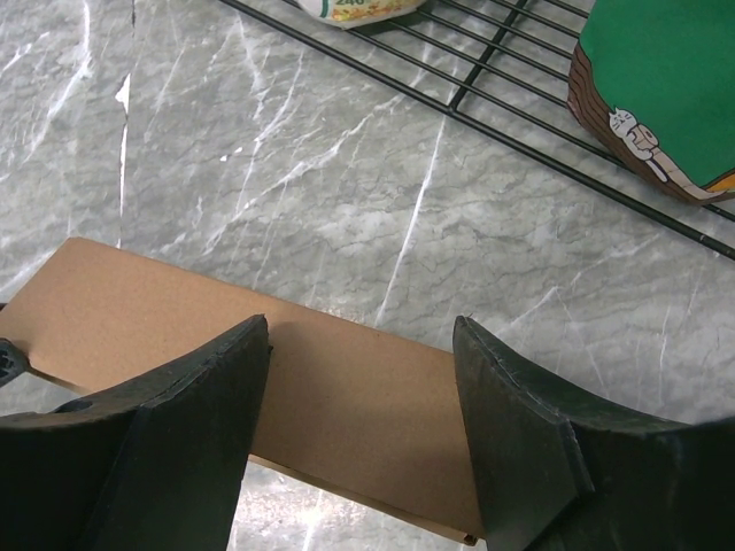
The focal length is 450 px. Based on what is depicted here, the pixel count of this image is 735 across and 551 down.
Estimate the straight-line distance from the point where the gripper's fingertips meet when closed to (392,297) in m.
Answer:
0.10

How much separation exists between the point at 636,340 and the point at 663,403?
0.106 feet

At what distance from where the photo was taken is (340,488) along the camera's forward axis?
0.13 m

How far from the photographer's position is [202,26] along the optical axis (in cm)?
30.0

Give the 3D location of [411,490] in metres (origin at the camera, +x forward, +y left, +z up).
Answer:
(0.130, -0.010, -0.063)

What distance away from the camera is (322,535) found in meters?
0.23

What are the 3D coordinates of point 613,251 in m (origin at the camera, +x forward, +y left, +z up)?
(0.237, -0.125, 0.011)

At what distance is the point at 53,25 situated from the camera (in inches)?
12.51

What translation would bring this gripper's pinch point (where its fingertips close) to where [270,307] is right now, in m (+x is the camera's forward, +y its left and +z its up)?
(0.009, 0.032, 0.007)

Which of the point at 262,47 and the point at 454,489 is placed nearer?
the point at 454,489

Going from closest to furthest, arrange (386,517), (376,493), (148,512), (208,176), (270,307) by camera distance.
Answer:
(148,512) < (376,493) < (270,307) < (386,517) < (208,176)

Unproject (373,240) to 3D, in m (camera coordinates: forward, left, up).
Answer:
(0.256, 0.001, 0.018)

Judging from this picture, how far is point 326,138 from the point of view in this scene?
0.27 m

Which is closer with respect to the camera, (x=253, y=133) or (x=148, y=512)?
(x=148, y=512)

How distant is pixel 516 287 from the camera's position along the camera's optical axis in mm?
240

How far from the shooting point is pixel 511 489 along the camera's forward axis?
0.09 meters

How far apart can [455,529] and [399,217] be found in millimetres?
167

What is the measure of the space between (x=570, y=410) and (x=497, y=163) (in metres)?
0.20

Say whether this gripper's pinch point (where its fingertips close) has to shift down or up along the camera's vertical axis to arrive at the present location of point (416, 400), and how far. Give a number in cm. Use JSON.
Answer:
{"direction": "down", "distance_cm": 2.1}

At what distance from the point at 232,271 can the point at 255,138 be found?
0.276ft

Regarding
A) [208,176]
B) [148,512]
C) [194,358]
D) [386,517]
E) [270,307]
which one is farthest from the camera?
[208,176]

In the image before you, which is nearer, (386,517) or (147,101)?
(386,517)

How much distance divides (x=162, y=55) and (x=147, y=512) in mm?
311

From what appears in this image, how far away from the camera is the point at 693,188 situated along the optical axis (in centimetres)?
20.2

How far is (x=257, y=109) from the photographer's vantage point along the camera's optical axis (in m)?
0.28

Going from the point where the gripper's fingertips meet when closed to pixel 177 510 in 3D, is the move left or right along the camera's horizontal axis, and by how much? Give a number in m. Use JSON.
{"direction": "left", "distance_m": 0.032}

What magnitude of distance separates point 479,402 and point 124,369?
114mm
